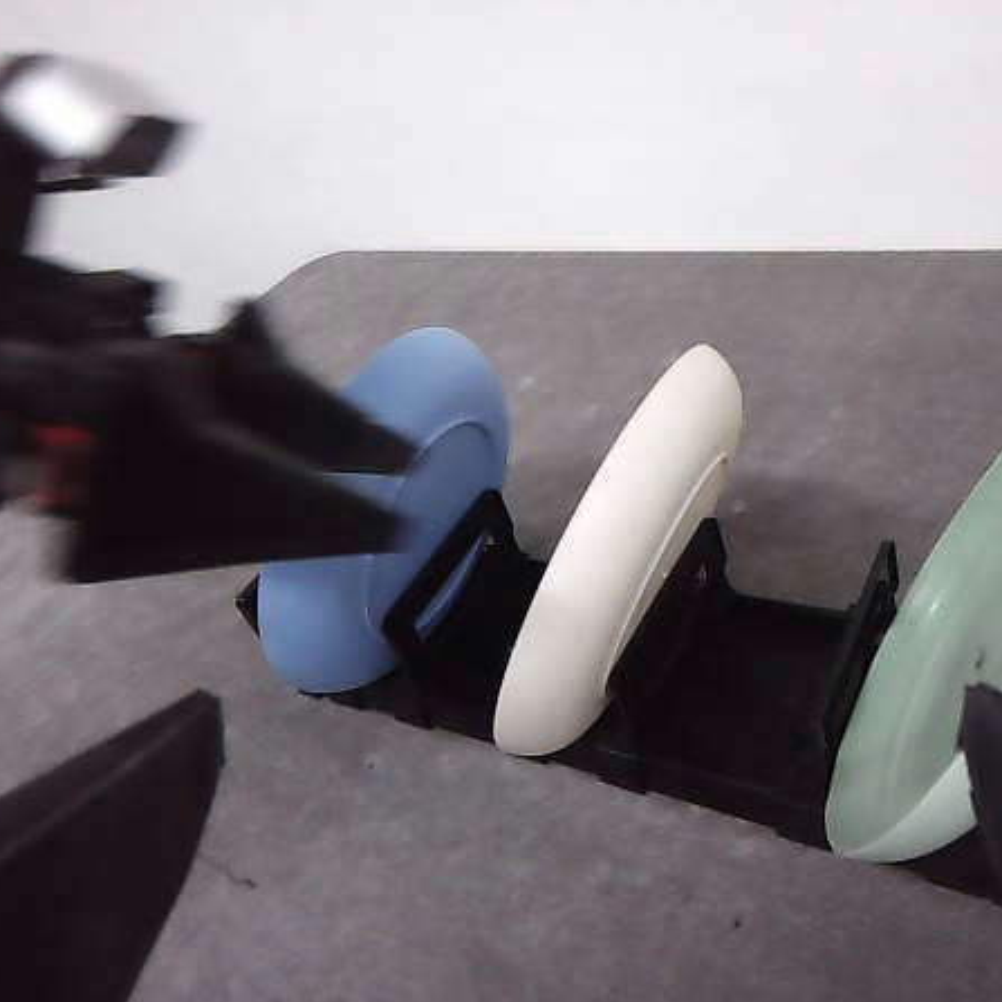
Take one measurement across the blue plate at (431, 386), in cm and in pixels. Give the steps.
Real size ≈ 19.2 cm
Edge pixels: (309, 690), (466, 338)
Size in the image = √((466 - 309)² + (690 - 338)²) = 385 px
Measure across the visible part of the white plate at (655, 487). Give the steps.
Real size ≈ 18.1 cm
Edge pixels: (512, 751), (725, 361)
Size in the image = √((725 - 512)² + (751 - 361)²) = 444 px
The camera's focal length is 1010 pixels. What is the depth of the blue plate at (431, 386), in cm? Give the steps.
Depth = focal length · real size / size in the image = 1010 · 19.2 / 385 = 50.4 cm
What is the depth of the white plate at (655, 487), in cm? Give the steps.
Depth = focal length · real size / size in the image = 1010 · 18.1 / 444 = 41.2 cm
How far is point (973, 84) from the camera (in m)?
0.675
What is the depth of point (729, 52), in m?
0.745
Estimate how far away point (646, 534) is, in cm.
37.8
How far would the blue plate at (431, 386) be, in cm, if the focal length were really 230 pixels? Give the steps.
Depth = focal length · real size / size in the image = 230 · 19.2 / 385 = 11.5 cm
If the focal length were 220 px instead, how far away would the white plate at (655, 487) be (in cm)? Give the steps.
Depth = focal length · real size / size in the image = 220 · 18.1 / 444 = 9.0 cm
